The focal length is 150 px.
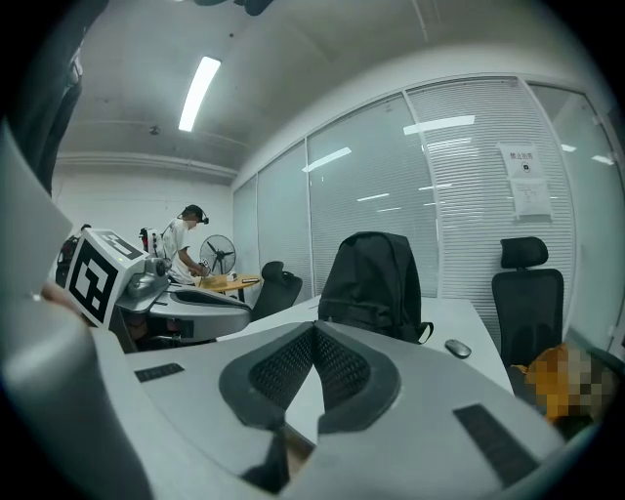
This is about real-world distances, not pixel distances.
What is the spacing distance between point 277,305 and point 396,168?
1304mm

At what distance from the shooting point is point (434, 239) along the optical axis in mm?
786

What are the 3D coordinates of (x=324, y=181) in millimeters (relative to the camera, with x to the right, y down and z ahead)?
(105, -642, 1323)

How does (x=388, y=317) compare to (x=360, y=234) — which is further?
(x=360, y=234)

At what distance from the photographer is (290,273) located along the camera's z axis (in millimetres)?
1069

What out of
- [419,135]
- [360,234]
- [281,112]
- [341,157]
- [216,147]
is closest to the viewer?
[360,234]

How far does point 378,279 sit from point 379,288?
22mm

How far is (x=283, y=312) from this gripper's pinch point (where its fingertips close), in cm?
78.1

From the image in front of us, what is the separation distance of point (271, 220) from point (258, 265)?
29.65 inches

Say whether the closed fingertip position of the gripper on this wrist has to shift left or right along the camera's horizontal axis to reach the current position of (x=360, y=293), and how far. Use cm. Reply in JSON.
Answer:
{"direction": "right", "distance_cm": 14.3}

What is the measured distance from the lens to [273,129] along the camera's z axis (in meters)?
1.82

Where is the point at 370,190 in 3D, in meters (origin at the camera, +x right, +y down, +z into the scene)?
(0.438, -0.446, 1.051)

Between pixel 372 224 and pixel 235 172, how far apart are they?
9.741 ft

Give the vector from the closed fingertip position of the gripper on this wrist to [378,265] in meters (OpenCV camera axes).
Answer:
(0.169, -0.012, 0.245)

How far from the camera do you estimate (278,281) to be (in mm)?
1017

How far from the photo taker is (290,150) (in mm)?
1618

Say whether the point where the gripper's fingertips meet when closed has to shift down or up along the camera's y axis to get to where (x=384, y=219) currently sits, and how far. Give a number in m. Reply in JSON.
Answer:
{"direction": "up", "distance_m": 0.268}

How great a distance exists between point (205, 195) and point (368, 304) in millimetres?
3447

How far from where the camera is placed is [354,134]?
1086mm

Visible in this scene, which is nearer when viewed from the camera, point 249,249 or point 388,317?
point 388,317

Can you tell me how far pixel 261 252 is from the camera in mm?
2093

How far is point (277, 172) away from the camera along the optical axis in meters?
1.78

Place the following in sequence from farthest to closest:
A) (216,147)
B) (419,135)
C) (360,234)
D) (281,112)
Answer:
(216,147), (281,112), (419,135), (360,234)

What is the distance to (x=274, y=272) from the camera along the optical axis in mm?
1034

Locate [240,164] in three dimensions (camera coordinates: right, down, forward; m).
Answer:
(-1.471, -1.704, 2.566)

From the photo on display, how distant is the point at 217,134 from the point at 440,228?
3300 millimetres

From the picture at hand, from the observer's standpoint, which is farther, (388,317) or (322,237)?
(322,237)
